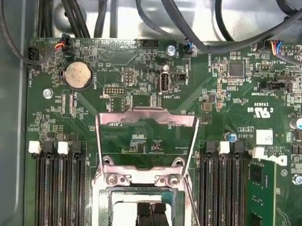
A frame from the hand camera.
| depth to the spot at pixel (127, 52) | 20.3 centimetres. |
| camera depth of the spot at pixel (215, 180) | 20.1 centimetres. |
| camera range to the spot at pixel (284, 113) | 21.0 centimetres. |
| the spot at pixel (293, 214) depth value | 20.7 centimetres. |
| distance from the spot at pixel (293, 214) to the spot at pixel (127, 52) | 18.0 centimetres. |
